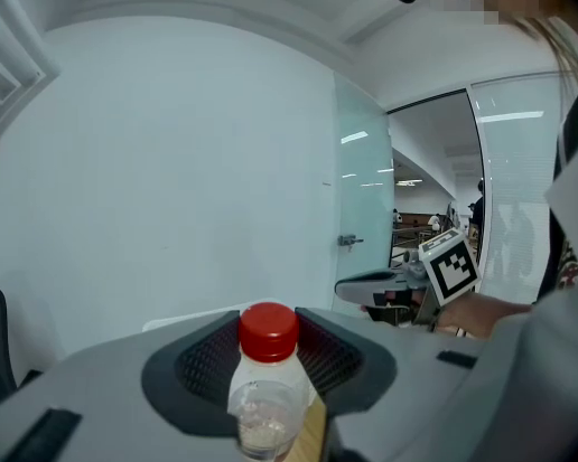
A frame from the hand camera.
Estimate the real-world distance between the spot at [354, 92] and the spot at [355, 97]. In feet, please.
0.2
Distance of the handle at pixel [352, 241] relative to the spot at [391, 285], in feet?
3.7
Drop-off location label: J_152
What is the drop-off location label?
J_152
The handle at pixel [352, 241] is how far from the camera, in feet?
4.2
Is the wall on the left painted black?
No, it's white.
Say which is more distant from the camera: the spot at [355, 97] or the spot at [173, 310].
spot at [355, 97]
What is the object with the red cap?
A bottle.
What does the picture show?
A gripper's view of a red-capped bottle in a white-walled room, with an open glass door and a person holding a device with a black-and-white marker on the right.
